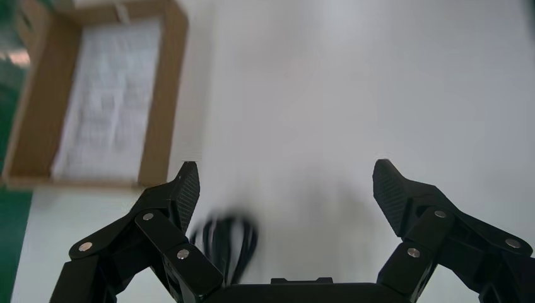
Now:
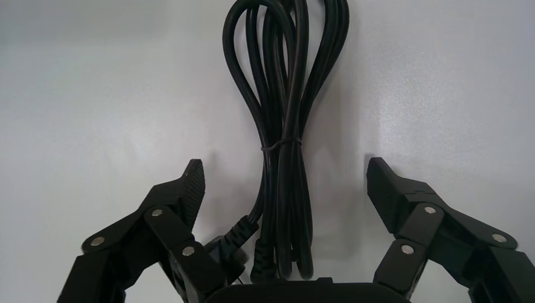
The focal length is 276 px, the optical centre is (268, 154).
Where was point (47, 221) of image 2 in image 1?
out of view
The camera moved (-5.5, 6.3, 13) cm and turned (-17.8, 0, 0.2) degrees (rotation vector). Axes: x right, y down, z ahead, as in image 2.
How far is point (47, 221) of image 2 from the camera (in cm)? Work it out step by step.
Same point in image 1: out of view, so can't triangulate
Depth ≈ 20.8 cm
